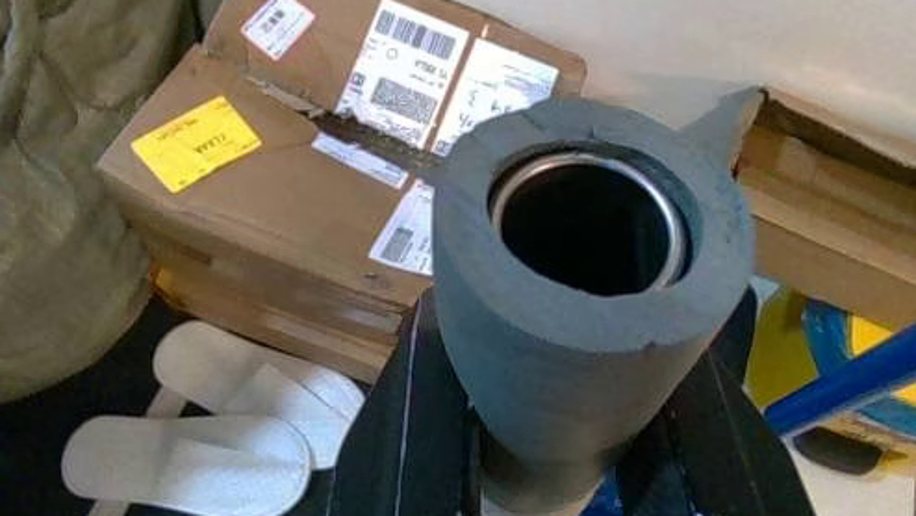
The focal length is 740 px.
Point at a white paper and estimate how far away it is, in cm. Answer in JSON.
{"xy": [410, 54], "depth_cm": 74.3}
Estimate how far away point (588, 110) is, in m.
0.07
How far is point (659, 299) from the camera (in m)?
0.06
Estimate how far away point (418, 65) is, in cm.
74.3
